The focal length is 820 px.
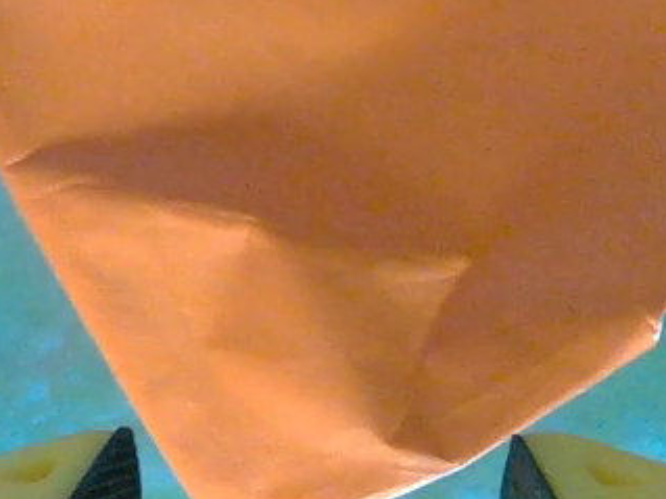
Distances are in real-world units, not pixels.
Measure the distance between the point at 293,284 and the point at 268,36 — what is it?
51 millimetres

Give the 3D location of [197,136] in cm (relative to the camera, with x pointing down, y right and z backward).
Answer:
(-2.3, -2.8, -16.7)

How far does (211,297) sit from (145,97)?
1.71 inches

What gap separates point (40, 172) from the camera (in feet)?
0.552

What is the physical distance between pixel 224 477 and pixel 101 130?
0.076 m

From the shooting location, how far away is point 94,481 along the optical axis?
81 mm

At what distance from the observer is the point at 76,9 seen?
0.166 m

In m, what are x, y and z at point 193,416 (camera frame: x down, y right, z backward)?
(0.034, -0.029, -0.172)

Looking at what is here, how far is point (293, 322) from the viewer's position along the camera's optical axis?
16.6 centimetres

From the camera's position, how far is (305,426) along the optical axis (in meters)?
0.169

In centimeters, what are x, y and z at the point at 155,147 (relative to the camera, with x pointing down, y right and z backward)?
(-2.1, -3.7, -16.7)

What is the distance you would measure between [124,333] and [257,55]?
0.209 ft

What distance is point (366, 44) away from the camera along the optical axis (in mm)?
165

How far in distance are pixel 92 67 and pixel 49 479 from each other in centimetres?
10.9

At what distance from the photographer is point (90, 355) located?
0.640 ft

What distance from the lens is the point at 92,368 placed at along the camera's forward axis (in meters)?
0.195

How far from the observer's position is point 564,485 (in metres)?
0.079

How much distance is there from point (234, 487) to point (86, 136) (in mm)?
78
